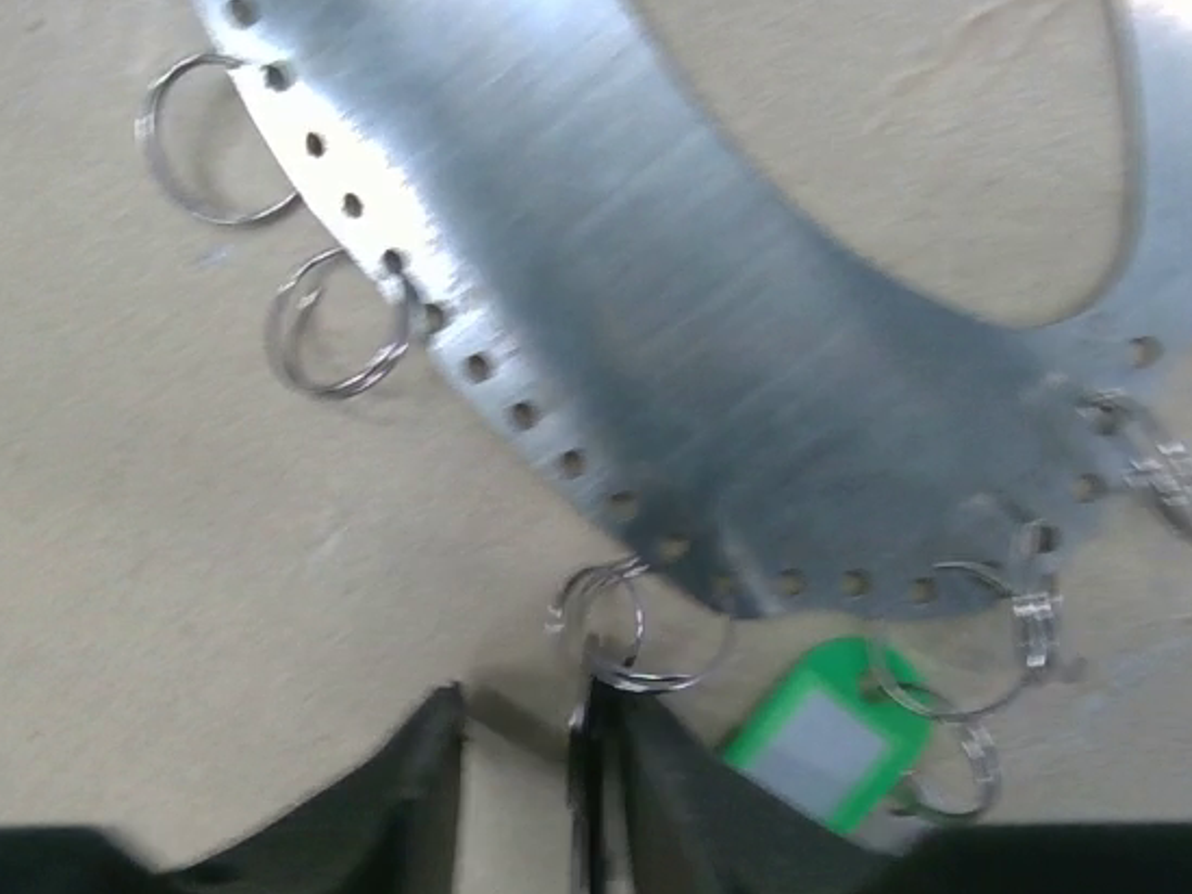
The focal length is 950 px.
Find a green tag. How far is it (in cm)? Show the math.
Position in the image: (828, 745)
Opposite edges: (777, 685), (893, 786)
Span in the image = √((893 − 777)² + (786 − 685)²) = 154 px
Real span ≈ 2.4 cm
Depth = focal length × real span / span in the image = 950 × 2.4 / 154 = 14.8 cm
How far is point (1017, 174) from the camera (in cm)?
12.3
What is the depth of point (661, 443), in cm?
13.9
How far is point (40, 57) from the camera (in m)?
0.137
